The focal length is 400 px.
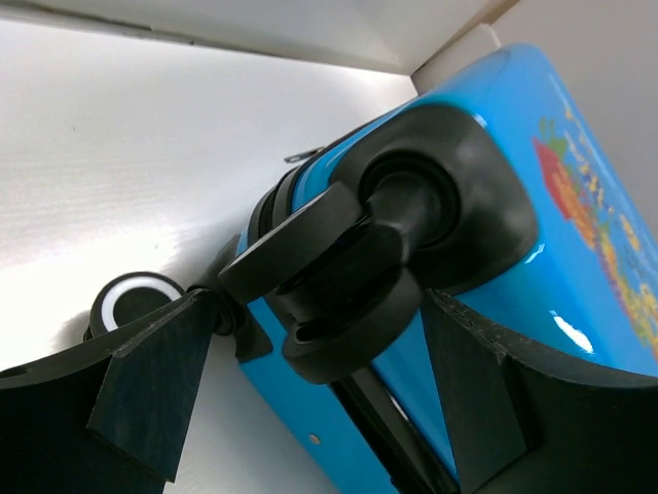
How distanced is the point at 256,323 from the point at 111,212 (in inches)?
5.04

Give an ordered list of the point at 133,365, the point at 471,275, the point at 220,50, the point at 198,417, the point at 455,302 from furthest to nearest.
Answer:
the point at 220,50, the point at 198,417, the point at 471,275, the point at 455,302, the point at 133,365

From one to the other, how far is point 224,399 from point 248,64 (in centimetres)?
33.9

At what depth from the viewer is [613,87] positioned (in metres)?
0.58

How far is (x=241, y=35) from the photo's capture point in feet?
1.42

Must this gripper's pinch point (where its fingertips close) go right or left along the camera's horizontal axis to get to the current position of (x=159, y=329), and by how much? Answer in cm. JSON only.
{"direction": "left", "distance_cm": 3.7}

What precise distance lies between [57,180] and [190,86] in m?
0.16

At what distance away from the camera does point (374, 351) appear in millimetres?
131

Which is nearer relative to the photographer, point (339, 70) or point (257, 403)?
point (257, 403)

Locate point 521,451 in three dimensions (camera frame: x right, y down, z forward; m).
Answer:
(0.036, 0.036, 0.071)

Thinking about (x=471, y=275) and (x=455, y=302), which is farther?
(x=471, y=275)

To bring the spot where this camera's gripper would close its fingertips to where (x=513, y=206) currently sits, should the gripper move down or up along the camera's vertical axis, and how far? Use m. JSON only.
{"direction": "up", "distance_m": 0.035}

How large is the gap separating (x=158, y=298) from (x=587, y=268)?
0.793ft

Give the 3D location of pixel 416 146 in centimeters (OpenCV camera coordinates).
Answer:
(3.7, -4.2, 16.0)

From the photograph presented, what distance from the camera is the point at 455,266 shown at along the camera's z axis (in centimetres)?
16.9

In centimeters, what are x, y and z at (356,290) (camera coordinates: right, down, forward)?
(1.0, 1.3, 13.8)

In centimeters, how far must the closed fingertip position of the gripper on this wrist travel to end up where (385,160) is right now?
6.4

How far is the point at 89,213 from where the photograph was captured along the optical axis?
0.874ft

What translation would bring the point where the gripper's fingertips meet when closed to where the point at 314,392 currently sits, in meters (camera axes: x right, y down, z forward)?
(-0.002, 0.076, 0.113)

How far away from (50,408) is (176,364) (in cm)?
5.0

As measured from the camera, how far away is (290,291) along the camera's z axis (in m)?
0.14

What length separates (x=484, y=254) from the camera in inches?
6.49

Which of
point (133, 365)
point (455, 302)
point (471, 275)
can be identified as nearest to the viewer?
point (133, 365)

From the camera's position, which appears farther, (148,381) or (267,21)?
(267,21)

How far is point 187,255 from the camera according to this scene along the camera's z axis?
12.00 inches

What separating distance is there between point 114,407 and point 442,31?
72.2 centimetres

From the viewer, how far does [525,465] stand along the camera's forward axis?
71 mm
